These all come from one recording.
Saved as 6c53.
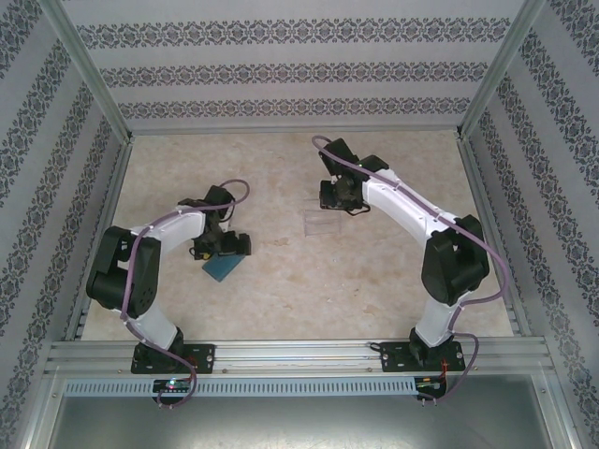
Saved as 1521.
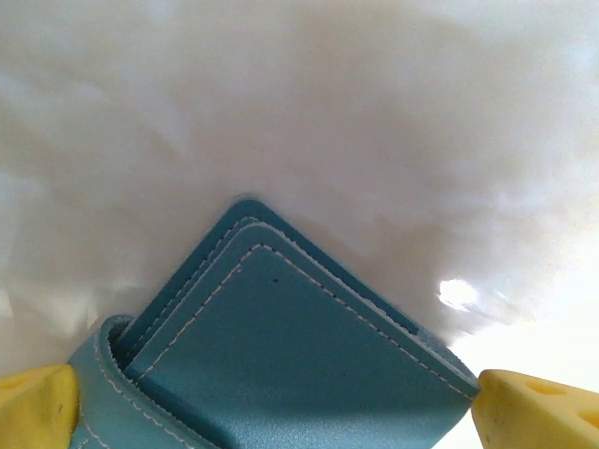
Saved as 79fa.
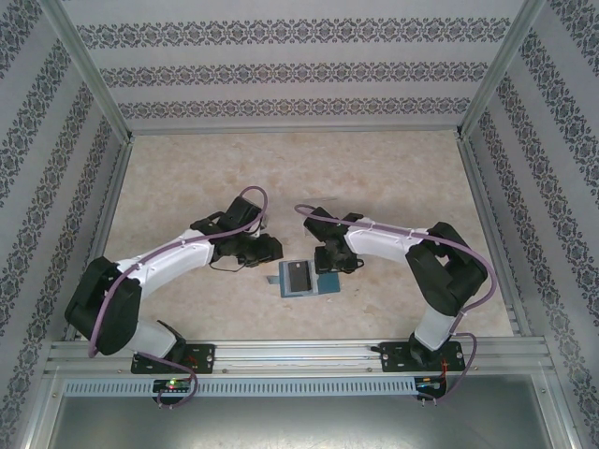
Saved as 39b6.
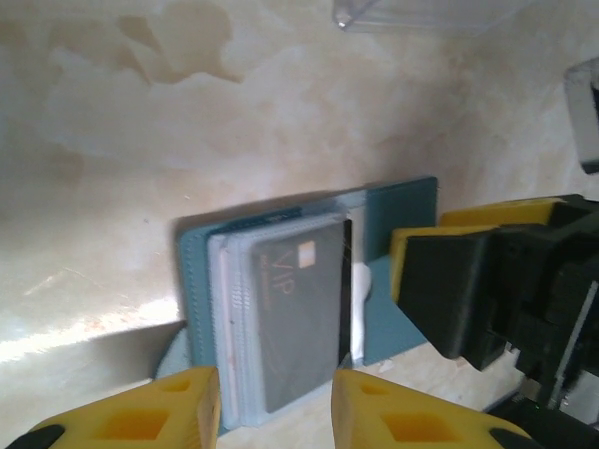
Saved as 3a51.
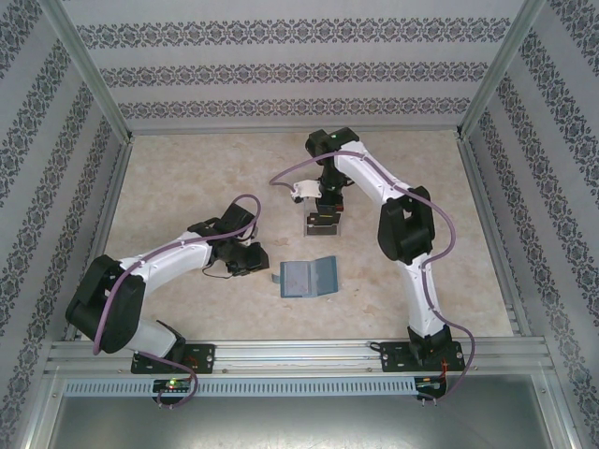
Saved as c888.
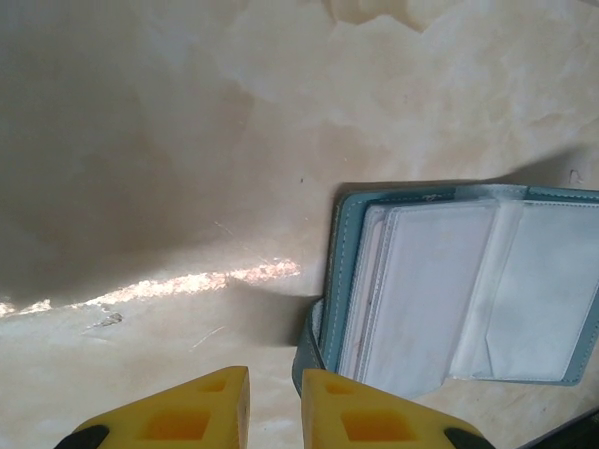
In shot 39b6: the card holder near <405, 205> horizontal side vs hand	Right.
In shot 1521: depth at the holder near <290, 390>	0.081 m.
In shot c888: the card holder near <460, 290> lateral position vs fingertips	Right: 0.082 m.
